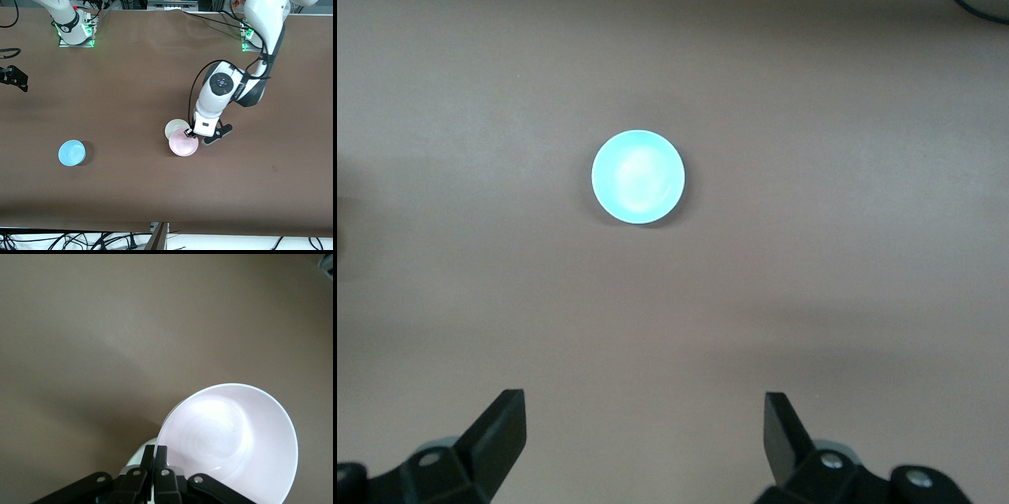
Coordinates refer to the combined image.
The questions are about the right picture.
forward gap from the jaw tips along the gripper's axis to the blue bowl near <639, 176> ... 41.8cm.
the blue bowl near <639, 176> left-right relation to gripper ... Left.
